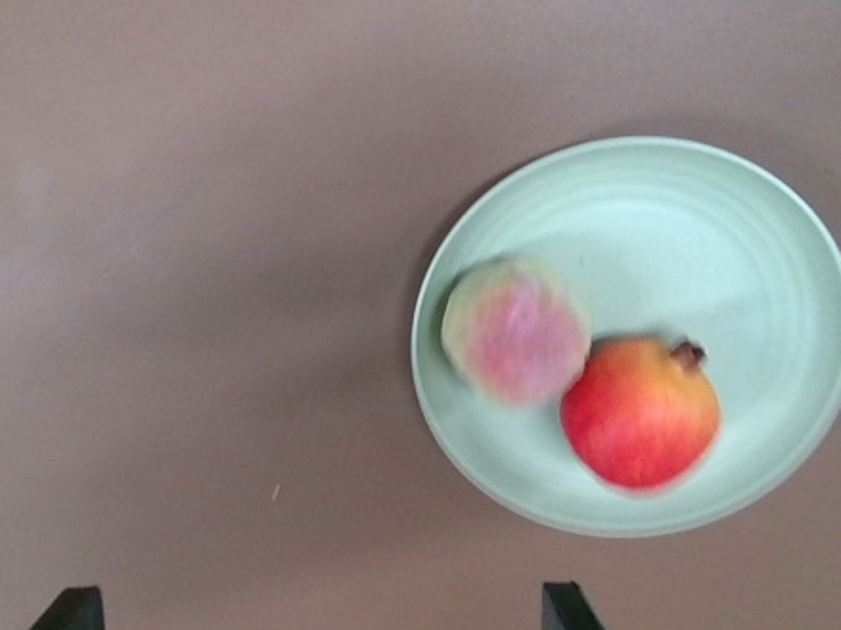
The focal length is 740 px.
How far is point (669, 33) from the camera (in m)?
0.37
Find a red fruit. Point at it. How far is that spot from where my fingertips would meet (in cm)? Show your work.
Where the fingertips would meet: at (323, 596), depth: about 16.4 cm
Red fruit: at (642, 414), depth: about 37.1 cm
Forward = object depth - fingertip depth = 37.1 - 16.4 = 20.7 cm
Right of the fingertips: about 14.6 cm
Down from the fingertips: about -1.6 cm
Distance = sqrt(forward^2 + right^2 + down^2) = sqrt(20.7^2 + 14.6^2 + (-1.6)^2) = 25.4 cm
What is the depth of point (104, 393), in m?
0.49
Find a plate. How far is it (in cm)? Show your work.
Pixel: (677, 238)
Edge pixels: (635, 138), (635, 535)
Span in the image = 535 - 138 = 397 px
True span: about 23.2 cm
Depth = focal length * true span / span in the image = 740 * 23.2 / 397 = 43.2 cm
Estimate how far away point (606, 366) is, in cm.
39.0
